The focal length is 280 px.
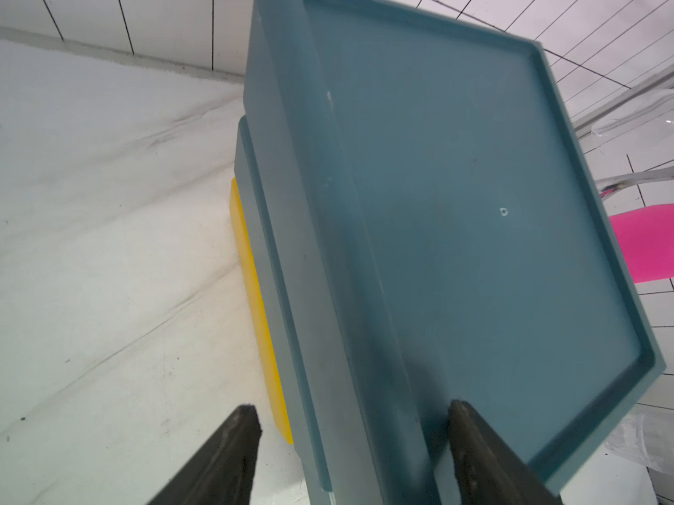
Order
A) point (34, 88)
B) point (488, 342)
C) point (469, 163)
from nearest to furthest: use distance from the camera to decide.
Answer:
point (488, 342), point (469, 163), point (34, 88)

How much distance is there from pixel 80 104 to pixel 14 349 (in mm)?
201

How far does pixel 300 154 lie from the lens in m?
0.095

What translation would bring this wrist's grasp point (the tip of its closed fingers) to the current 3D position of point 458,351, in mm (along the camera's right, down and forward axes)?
(43, -17, 8)

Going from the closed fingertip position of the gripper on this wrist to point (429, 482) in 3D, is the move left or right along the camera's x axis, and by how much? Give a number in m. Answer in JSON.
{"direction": "right", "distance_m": 0.024}

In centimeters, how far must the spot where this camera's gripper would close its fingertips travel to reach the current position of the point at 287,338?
7.1

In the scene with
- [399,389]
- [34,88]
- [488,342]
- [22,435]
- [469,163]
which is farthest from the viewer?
[34,88]

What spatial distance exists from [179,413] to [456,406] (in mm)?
245

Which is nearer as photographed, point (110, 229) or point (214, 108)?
point (110, 229)

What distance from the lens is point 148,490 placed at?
0.224m

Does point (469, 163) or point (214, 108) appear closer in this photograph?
point (469, 163)

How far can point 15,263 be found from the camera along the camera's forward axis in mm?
223

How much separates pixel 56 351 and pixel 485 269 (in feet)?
0.994

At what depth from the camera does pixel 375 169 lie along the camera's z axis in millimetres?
107

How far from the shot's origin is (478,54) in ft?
0.511

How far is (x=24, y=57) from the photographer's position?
0.849 ft

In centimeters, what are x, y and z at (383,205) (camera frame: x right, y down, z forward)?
(1.8, -1.6, 10.5)

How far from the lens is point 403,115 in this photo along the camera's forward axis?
121 millimetres

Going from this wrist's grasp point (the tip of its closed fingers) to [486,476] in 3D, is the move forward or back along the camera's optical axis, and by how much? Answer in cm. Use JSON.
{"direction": "back", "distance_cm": 2.8}

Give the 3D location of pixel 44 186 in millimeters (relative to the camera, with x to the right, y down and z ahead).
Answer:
(-243, -52, 241)

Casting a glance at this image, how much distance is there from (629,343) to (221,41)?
0.419 meters

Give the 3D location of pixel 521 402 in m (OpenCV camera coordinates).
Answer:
(0.074, 0.056, 0.111)

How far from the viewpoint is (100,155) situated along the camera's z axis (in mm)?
262

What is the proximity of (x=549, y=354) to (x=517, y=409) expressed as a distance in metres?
0.033

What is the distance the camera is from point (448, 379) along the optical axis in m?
0.098

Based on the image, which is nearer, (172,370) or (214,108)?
(172,370)

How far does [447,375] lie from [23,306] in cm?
30.2
